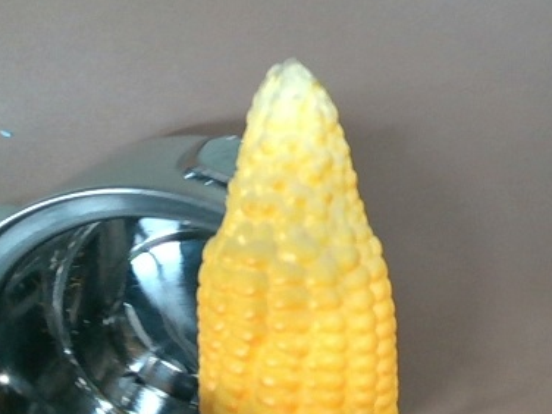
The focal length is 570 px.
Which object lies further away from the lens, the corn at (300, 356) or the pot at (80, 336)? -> The pot
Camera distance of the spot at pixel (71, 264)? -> 352 millimeters
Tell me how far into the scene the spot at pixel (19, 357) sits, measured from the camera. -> 333 millimeters
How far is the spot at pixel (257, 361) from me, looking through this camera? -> 108 millimeters
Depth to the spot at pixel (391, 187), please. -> 377 millimeters
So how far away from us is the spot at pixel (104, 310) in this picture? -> 381 millimeters
